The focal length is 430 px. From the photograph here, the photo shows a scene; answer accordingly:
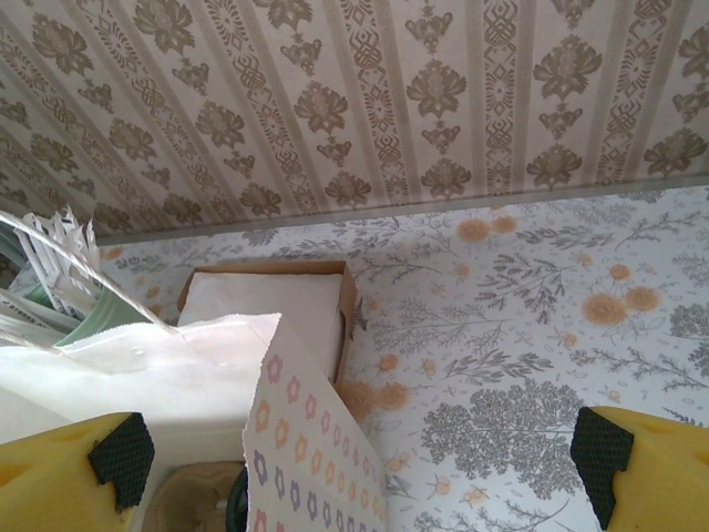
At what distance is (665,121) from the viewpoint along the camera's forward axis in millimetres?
507

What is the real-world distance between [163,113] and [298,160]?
0.186 m

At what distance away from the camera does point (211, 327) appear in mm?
219

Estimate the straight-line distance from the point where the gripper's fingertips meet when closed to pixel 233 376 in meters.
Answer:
0.200

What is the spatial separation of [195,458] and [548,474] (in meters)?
0.321

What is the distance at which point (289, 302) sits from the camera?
509mm

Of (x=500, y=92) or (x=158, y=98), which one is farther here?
(x=158, y=98)

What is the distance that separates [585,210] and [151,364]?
1.702 feet

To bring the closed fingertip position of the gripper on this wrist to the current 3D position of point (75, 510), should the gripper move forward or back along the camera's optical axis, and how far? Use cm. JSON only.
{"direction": "back", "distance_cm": 2.4}

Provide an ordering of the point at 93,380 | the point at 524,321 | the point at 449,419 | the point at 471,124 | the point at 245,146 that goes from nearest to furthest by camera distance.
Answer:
the point at 93,380 → the point at 449,419 → the point at 524,321 → the point at 471,124 → the point at 245,146

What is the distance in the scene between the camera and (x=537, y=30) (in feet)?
1.454

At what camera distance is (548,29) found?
441 millimetres

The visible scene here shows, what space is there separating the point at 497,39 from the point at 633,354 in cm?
35.0

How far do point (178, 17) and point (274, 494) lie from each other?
1.616ft

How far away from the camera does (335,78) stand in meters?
0.505

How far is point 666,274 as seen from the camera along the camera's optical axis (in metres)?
0.466

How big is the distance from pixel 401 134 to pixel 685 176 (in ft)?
1.211

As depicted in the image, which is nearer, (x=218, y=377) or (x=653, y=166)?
(x=218, y=377)

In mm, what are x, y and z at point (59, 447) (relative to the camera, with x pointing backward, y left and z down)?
(-73, 51, 31)

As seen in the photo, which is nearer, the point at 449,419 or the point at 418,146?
the point at 449,419

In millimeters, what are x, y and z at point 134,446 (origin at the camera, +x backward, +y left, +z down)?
(-87, 45, 37)

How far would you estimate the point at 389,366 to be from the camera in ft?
1.561

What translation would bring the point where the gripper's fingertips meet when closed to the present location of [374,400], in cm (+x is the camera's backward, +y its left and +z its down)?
(-36.2, -1.7, 10.6)

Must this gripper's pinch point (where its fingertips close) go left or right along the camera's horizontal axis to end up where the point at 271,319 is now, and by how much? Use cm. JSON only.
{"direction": "left", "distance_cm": 4.3}

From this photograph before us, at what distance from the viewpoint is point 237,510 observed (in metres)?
0.298

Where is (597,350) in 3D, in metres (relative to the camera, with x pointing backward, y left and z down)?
(-0.432, -0.241, 0.086)

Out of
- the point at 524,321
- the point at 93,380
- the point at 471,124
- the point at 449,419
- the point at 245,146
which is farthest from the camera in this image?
the point at 245,146
